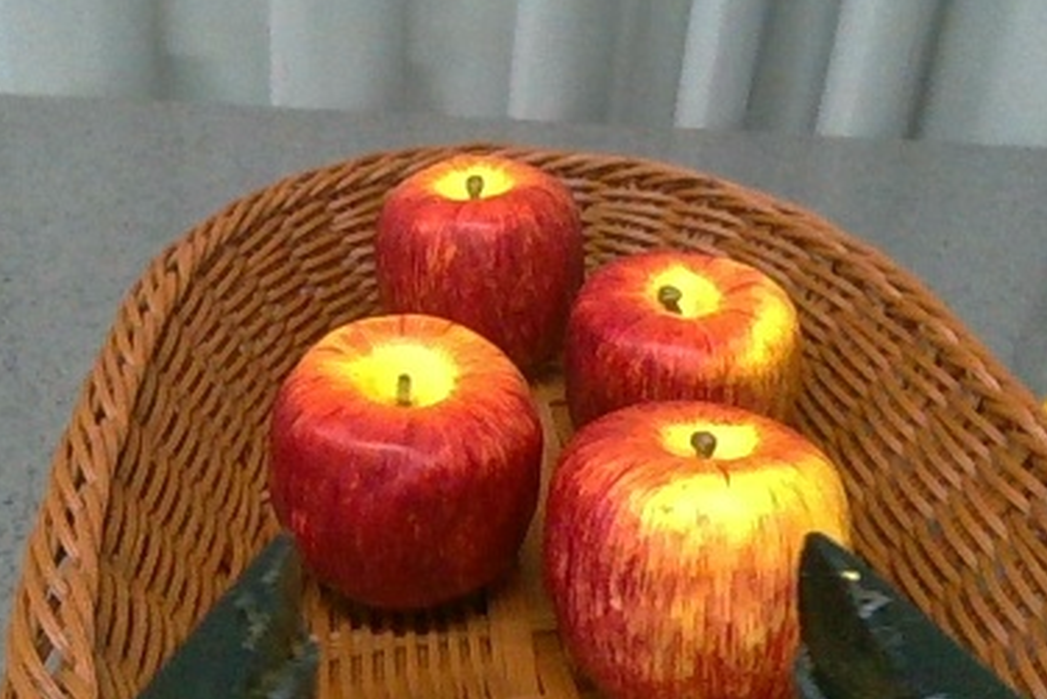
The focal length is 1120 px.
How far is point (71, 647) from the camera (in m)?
0.203
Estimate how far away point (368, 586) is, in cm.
26.6
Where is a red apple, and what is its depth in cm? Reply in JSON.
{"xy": [666, 321], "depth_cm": 30.5}
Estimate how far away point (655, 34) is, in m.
0.665
